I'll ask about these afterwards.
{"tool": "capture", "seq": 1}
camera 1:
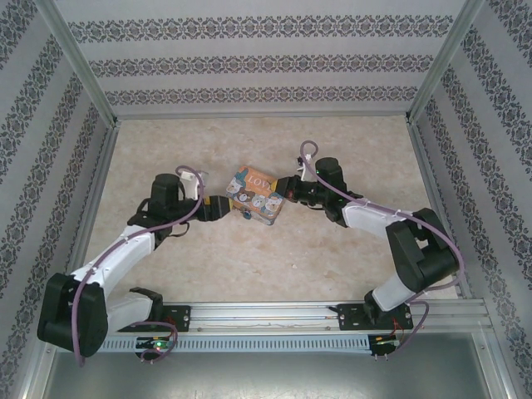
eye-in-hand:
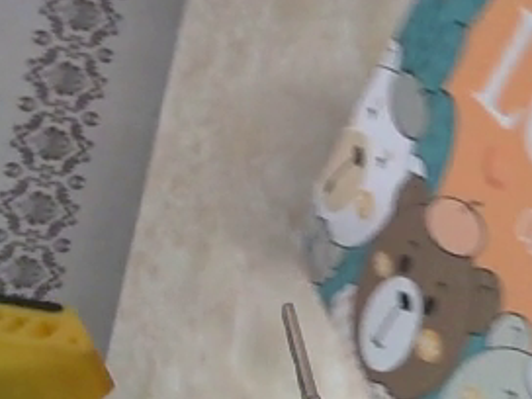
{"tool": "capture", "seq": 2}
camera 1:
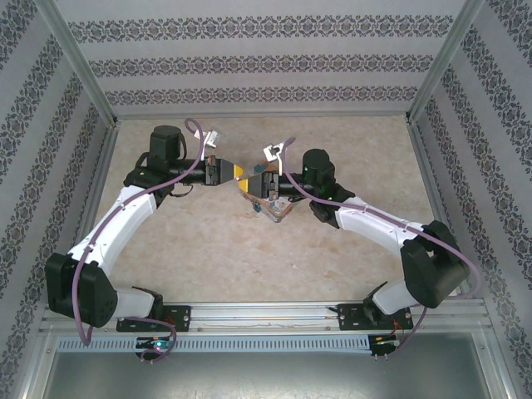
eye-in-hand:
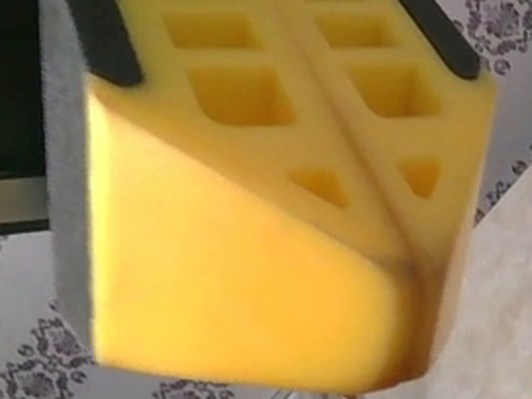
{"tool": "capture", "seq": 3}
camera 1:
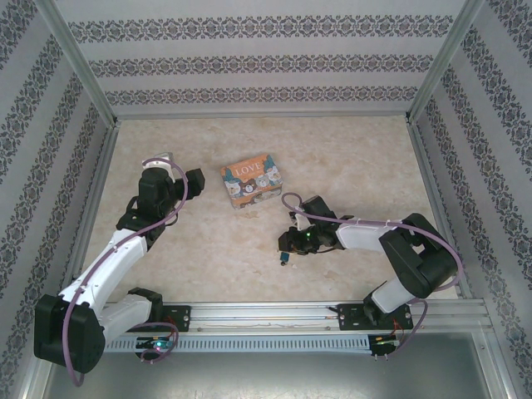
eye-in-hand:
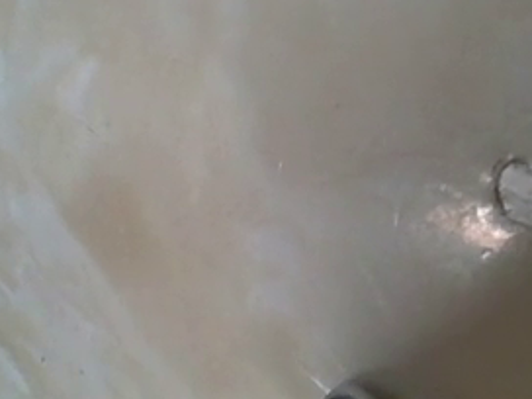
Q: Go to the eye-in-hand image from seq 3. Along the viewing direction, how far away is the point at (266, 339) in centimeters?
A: 10.6 centimeters
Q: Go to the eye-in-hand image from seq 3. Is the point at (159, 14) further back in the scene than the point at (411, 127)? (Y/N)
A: Y
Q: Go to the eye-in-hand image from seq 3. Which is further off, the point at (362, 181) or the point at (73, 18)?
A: the point at (73, 18)
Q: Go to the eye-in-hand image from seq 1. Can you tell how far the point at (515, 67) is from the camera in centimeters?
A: 17.3 centimeters
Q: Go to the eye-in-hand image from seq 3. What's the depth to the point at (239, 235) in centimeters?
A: 10.4 centimeters
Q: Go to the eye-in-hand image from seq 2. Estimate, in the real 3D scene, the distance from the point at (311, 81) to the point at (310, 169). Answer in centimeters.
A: 1.5 centimeters
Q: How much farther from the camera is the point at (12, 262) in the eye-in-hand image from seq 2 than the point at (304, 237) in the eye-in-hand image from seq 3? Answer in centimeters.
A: 61.4 centimeters
